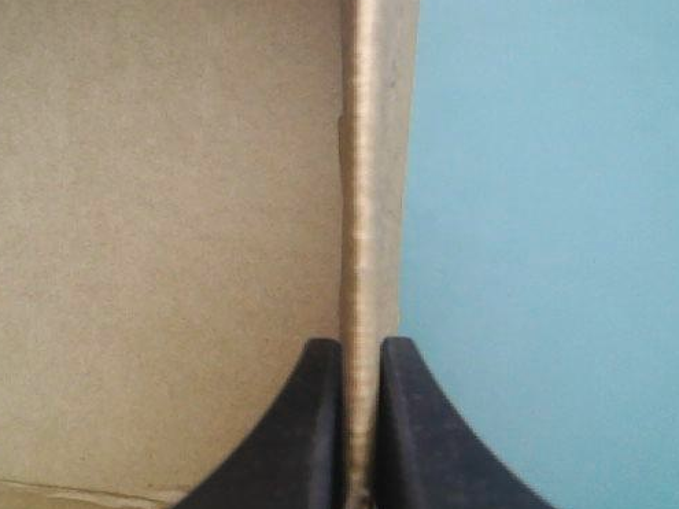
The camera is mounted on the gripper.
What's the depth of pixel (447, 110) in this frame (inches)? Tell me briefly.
The picture puts pixel (447, 110) at a depth of 14.1 inches.
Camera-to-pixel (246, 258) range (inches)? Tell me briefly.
The camera's distance to pixel (246, 258) comes out to 8.1 inches.
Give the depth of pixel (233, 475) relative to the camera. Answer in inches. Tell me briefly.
Pixel (233, 475) has a depth from the camera of 3.1 inches.
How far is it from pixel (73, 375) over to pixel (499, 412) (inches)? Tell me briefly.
Pixel (73, 375) and pixel (499, 412) are 8.1 inches apart.
